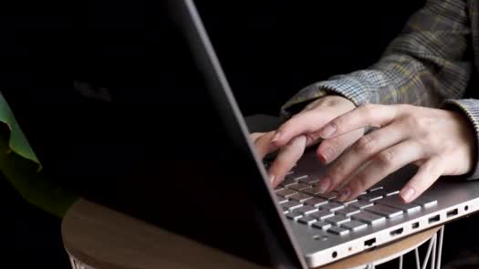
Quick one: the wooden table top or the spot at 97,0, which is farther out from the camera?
wooden table top
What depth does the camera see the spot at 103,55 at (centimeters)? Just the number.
102.1
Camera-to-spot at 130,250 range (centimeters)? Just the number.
116.8
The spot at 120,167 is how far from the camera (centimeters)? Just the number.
112.1
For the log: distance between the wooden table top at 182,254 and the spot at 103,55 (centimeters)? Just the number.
24.7
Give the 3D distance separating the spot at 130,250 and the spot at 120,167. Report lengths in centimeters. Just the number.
10.3
